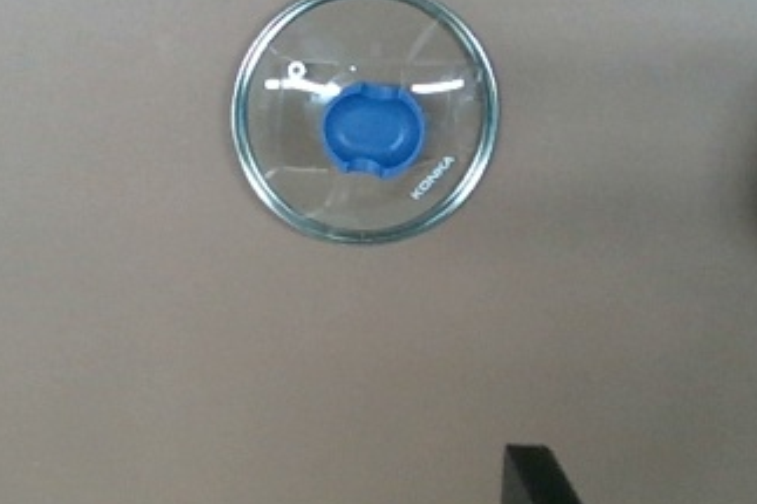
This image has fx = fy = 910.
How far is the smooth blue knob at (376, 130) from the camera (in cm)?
54.1
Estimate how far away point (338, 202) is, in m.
0.611
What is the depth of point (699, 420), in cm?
64.6
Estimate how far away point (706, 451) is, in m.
0.651
